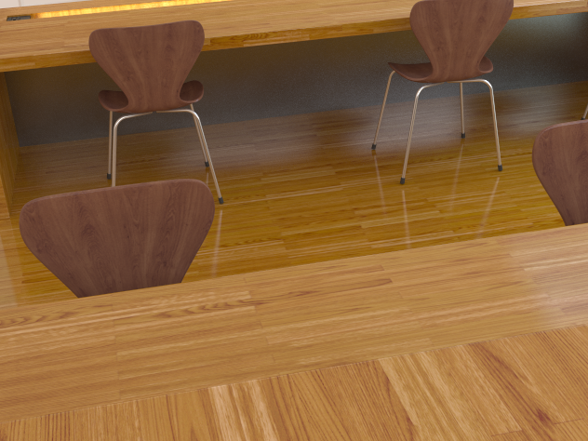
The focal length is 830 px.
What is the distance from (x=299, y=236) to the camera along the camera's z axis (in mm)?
2890

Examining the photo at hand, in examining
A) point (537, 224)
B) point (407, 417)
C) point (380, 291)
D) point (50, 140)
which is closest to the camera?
point (407, 417)

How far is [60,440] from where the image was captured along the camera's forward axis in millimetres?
589

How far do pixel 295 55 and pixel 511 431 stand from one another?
133 inches

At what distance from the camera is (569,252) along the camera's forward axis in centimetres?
155

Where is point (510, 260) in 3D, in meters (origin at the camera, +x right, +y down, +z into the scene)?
(0.40, 0.08, 1.53)

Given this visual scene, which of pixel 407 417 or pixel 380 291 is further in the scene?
pixel 380 291

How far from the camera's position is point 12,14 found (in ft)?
11.0

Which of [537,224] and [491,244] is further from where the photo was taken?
[537,224]

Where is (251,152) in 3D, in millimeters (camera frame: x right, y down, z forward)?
(-183, -294, 3573)

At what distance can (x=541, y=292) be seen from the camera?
4.70 ft

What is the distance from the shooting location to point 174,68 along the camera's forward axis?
2.88 meters

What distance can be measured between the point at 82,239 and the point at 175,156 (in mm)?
1914

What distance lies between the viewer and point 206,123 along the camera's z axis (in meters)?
3.87

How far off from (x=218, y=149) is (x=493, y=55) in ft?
4.78

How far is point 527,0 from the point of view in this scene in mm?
3257

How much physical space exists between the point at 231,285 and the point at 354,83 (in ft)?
8.59

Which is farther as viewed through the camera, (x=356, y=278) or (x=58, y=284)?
(x=58, y=284)

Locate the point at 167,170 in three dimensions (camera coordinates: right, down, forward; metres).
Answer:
(-0.52, -0.21, 3.43)

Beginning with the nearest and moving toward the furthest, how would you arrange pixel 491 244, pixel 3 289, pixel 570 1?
pixel 491 244
pixel 3 289
pixel 570 1

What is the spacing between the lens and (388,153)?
138 inches

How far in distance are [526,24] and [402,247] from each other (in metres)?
1.76

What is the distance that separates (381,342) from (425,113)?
8.94ft
